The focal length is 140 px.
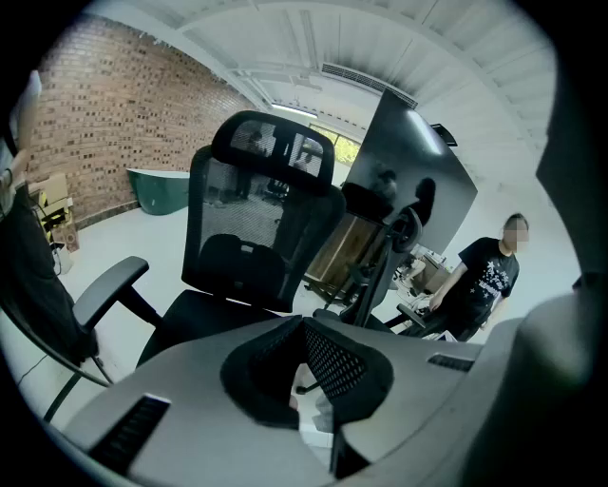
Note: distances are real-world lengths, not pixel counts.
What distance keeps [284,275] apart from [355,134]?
3.419m

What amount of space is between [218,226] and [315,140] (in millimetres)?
371

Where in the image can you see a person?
(485, 276)

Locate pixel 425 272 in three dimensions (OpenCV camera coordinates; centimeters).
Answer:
(221.8, 54.6, 213.7)

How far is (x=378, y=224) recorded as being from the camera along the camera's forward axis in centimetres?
81.5

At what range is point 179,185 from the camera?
1.533 m

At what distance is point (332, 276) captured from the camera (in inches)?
61.34

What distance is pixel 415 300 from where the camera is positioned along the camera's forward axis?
1.919m

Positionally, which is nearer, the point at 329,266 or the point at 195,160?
the point at 195,160

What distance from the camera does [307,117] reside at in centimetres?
265.7

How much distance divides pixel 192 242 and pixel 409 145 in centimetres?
119.3

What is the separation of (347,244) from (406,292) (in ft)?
5.430

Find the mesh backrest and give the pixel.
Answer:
[256, 220]

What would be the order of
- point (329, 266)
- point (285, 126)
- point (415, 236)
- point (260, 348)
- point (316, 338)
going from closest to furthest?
point (260, 348) → point (316, 338) → point (285, 126) → point (415, 236) → point (329, 266)

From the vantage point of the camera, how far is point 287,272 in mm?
478

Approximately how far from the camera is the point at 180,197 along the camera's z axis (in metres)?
1.660

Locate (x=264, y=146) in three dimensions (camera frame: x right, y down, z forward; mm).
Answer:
(-100, -248, 320)

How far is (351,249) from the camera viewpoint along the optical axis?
1.384 meters
